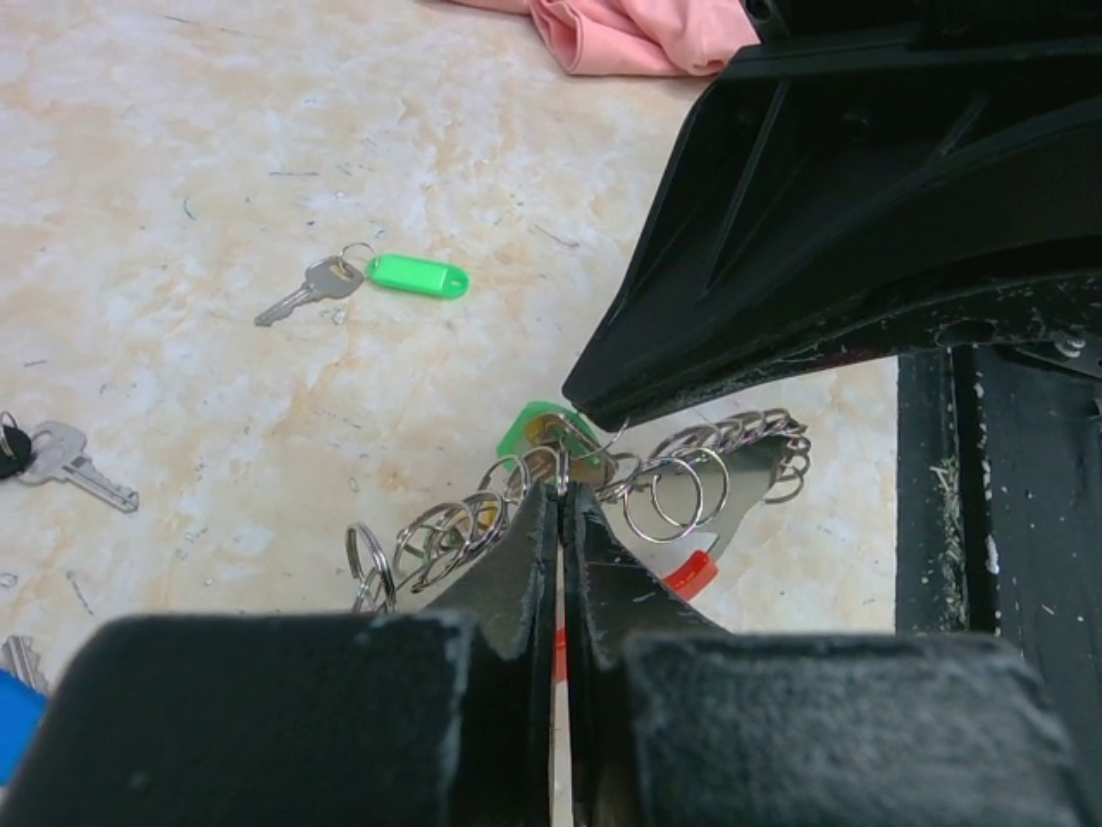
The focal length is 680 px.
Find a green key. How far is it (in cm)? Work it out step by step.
Position in the image: (441, 279)
Endpoints: (367, 267), (468, 284)
Size in pixels = √((468 - 367)² + (284 - 267)²) = 102 px
Physical size ≈ 4.8 cm
Depth = focal length · physical size / size in pixels = 680 · 4.8 / 102 = 32.0 cm
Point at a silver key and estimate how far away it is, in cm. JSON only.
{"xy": [62, 460], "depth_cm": 24.7}
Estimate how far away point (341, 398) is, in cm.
28.2
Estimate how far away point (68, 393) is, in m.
0.26
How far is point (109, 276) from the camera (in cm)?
29.7
